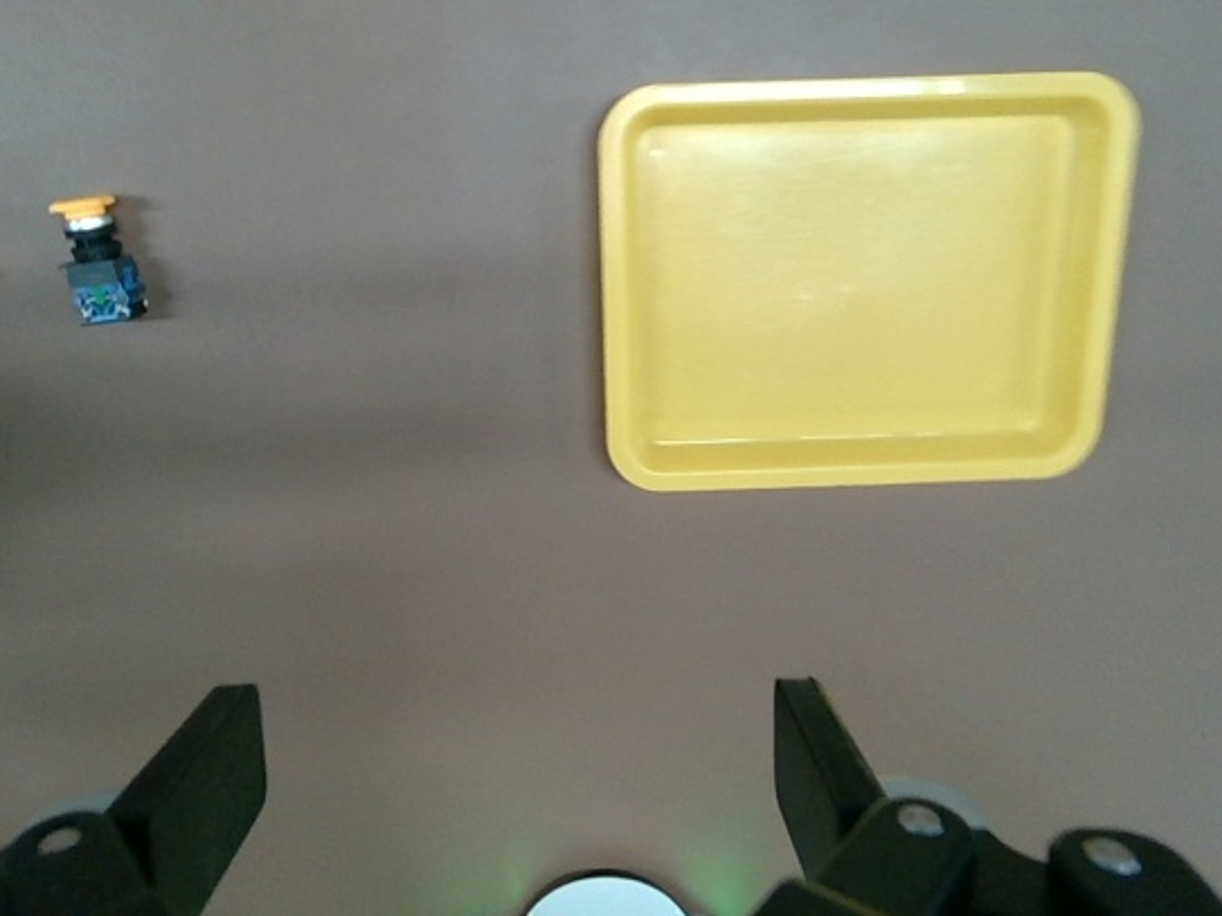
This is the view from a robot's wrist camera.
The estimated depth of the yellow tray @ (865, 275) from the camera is 57.9cm.
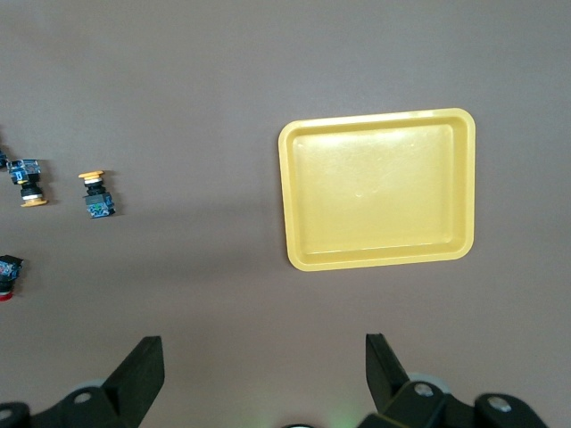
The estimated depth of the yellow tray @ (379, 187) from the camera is 61.6cm.
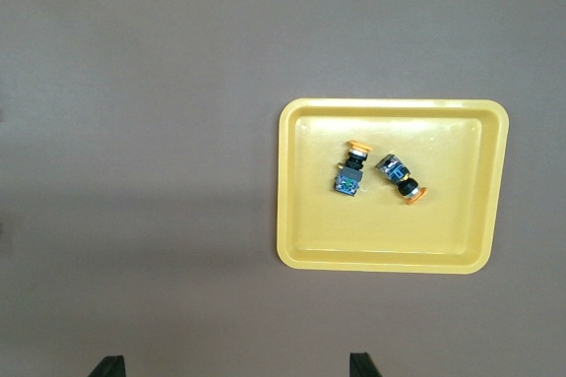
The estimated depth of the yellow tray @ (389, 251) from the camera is 62.3cm.
